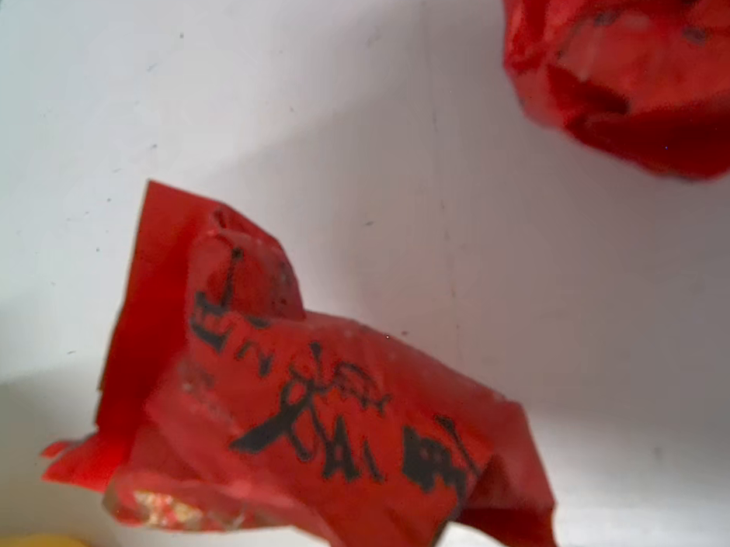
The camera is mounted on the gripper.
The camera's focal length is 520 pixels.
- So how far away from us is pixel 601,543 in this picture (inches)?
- Approximately 4.4 in.
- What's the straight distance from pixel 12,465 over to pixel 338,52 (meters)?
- Approximately 0.202 m.
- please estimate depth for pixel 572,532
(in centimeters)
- Approximately 11.3 cm.
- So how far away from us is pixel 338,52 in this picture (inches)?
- Approximately 4.7 in.
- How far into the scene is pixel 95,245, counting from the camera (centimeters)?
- Approximately 16.5 cm.
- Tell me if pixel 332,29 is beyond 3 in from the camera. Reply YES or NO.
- YES.
